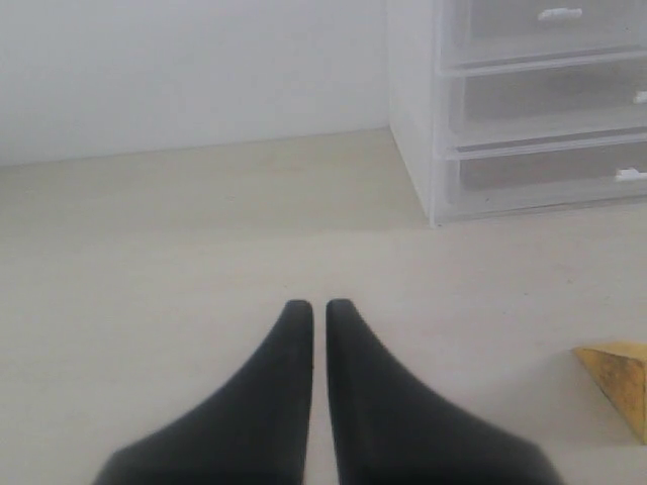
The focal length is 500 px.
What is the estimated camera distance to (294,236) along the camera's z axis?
0.477 m

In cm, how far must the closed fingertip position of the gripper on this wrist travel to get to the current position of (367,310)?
26.8

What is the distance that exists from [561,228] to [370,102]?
0.975ft

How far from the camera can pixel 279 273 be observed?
43.1 centimetres

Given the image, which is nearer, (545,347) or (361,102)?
(545,347)

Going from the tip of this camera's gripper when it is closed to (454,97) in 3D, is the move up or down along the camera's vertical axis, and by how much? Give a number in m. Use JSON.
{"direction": "up", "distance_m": 0.131}

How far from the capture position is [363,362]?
0.280 feet

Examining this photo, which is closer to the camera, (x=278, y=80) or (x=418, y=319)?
(x=418, y=319)

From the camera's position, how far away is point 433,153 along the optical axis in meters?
0.428

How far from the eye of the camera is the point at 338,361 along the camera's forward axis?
0.091 meters

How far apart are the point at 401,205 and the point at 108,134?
1.316ft

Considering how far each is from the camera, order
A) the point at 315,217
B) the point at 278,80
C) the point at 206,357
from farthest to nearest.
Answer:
the point at 278,80 > the point at 315,217 > the point at 206,357

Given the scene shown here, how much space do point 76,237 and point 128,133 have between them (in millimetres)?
198

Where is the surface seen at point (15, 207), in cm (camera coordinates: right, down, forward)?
(-34.8, -1.4, 57.3)

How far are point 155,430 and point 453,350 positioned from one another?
0.201 meters

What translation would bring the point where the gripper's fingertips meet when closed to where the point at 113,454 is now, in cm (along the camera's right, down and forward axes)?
(-12.5, 10.8, 18.0)

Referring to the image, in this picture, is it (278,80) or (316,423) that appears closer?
(316,423)

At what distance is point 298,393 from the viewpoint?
7.5cm

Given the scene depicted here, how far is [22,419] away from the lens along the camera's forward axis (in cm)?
32.6

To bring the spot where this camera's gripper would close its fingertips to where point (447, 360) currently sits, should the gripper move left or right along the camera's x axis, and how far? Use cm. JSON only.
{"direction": "right", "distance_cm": 8.3}

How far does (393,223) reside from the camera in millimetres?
480

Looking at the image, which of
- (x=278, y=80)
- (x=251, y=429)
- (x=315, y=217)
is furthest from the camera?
(x=278, y=80)

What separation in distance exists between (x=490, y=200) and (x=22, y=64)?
557 millimetres

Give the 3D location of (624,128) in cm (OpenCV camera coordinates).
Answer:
(25.3, -7.6, 42.0)

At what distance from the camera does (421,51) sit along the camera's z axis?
425 mm

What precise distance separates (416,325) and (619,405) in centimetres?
13.1

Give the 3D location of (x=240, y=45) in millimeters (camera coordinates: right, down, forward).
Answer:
(-98, -209, 601)
